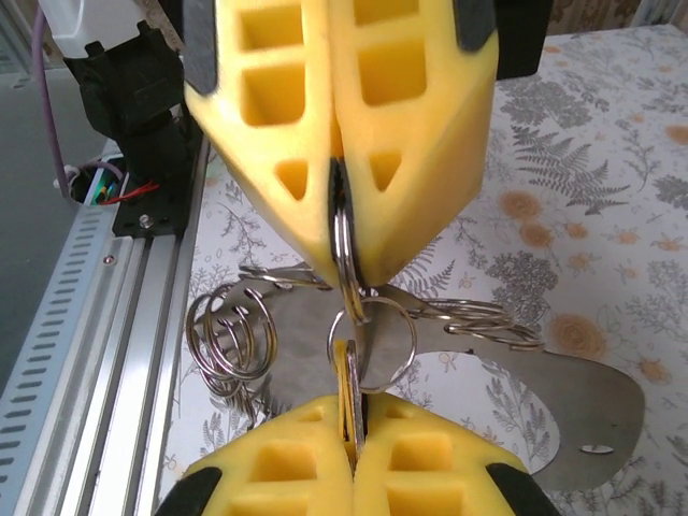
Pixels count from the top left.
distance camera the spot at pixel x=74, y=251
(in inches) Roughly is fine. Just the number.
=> 16
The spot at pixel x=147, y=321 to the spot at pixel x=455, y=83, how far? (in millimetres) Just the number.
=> 351
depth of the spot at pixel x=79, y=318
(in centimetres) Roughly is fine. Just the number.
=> 35
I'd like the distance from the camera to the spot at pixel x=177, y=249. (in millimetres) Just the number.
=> 405
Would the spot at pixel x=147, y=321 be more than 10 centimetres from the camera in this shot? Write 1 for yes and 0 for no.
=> 1
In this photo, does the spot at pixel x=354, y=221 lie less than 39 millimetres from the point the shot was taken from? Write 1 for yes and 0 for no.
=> 0
